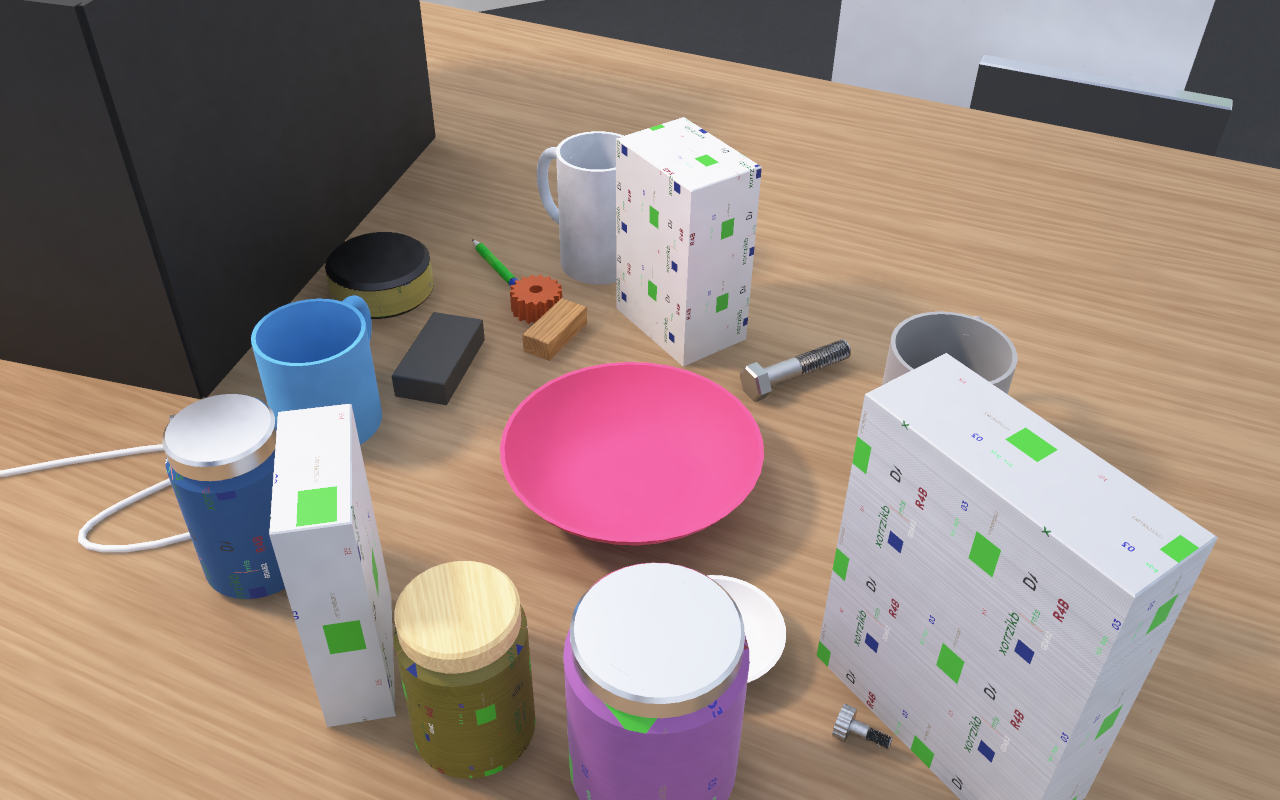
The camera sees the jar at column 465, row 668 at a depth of 53.4 centimeters.
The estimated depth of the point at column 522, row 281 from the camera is 91.9 centimeters.
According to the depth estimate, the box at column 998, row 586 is 50.1 centimeters from the camera.
